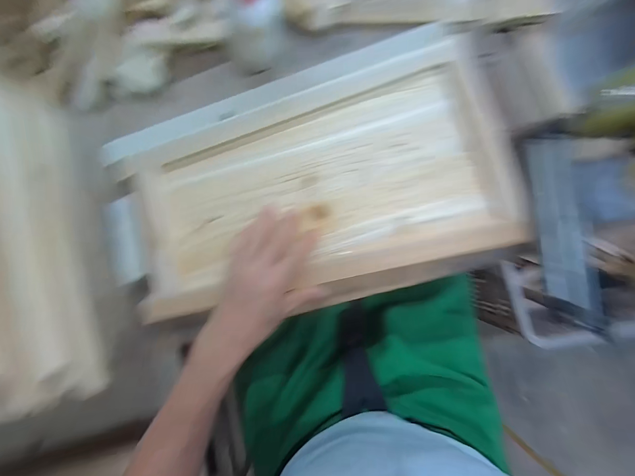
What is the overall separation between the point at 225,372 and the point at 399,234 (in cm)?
23.3

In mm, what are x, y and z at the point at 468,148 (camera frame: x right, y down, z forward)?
(178, -106, 325)

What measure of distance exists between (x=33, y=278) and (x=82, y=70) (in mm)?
273

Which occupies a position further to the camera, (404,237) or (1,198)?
(1,198)

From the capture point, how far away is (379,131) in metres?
0.34

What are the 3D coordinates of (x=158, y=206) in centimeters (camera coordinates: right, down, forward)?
(-19.5, -3.9, 33.9)

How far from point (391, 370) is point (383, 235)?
177mm

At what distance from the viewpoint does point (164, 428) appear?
26.1 centimetres

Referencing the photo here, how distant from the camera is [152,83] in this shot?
367 mm

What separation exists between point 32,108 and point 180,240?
1.020ft

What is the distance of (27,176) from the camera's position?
0.37 m

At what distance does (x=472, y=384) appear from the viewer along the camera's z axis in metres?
0.36

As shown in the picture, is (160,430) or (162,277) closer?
(160,430)

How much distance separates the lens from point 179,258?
33.4cm

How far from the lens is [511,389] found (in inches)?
35.52

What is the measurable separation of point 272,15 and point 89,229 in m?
0.35

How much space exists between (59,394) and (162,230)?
9.36 inches

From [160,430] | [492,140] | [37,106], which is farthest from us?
[37,106]

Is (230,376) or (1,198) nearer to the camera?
(230,376)

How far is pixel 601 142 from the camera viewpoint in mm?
257

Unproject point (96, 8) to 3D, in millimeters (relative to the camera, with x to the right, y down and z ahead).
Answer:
(-267, -278, 333)

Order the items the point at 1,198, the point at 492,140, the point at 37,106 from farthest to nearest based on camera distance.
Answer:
the point at 37,106 > the point at 1,198 > the point at 492,140

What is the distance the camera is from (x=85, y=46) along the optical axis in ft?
1.14
